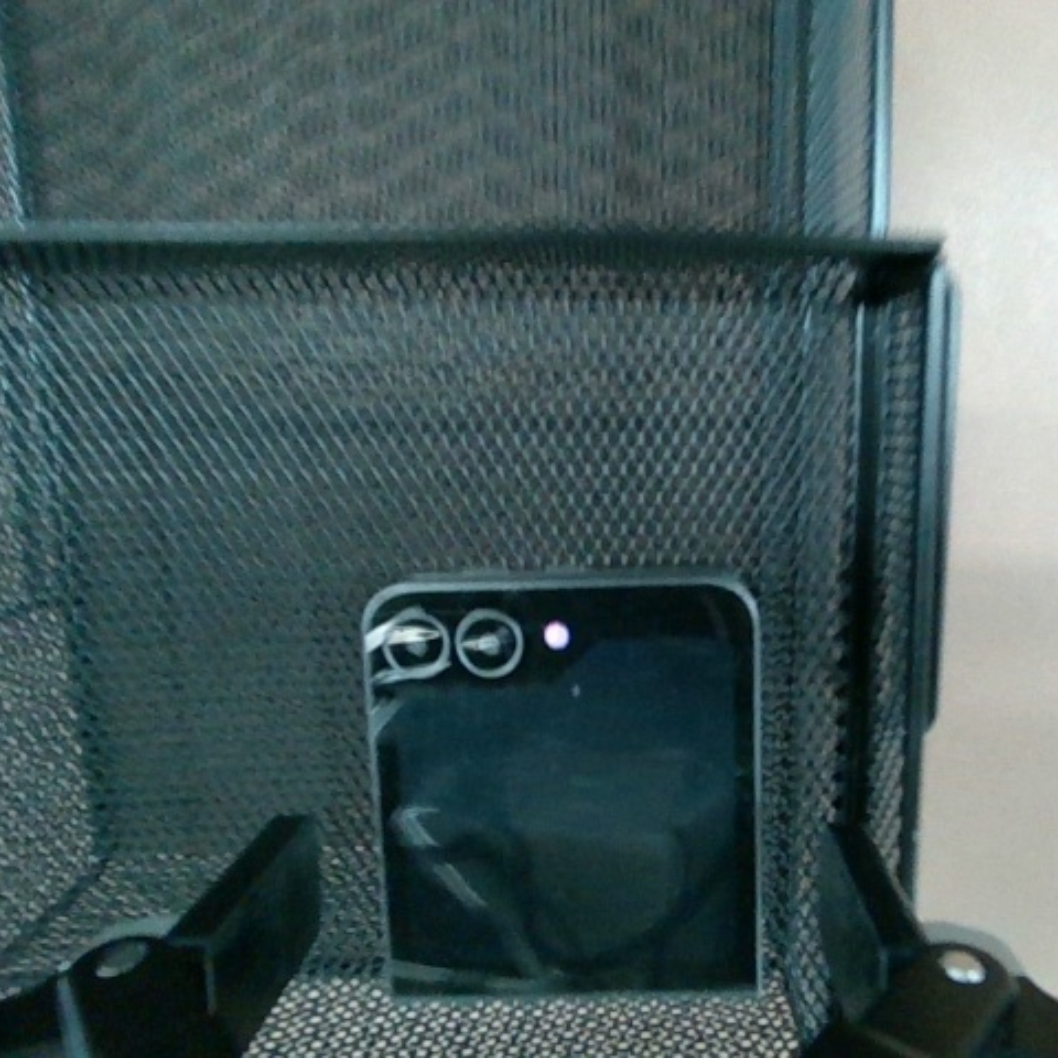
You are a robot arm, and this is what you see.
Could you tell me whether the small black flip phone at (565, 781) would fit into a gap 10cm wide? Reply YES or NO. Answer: YES
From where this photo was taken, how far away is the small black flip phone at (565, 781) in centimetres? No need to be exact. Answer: 16cm
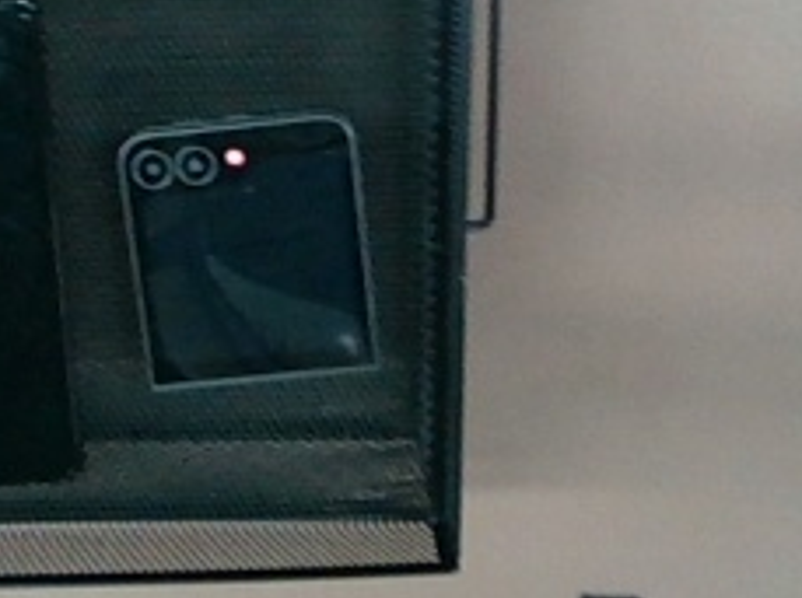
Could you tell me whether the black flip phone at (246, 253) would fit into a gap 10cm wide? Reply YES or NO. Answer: YES
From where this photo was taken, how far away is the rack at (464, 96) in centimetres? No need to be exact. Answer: 41cm
